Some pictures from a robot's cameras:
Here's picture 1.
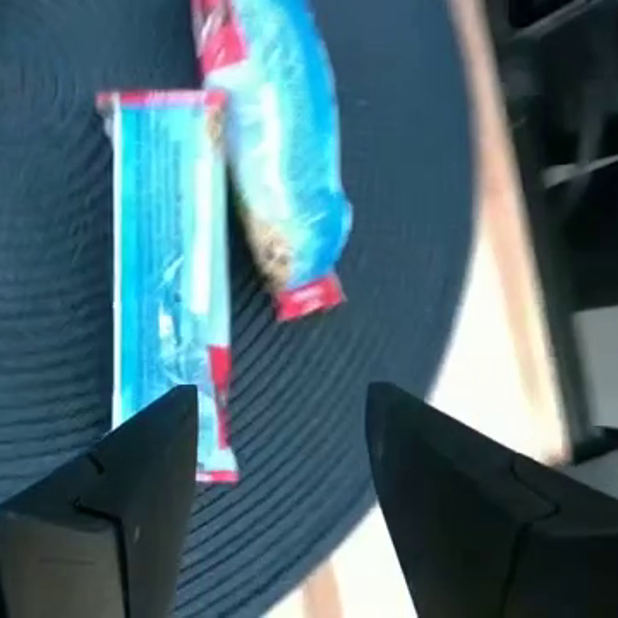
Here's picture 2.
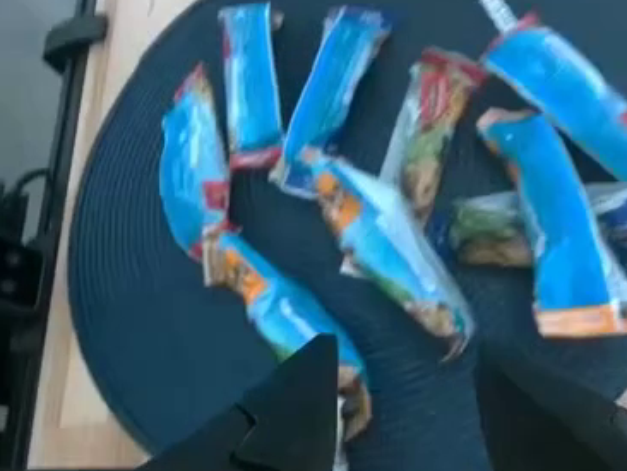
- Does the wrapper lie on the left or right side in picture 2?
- right
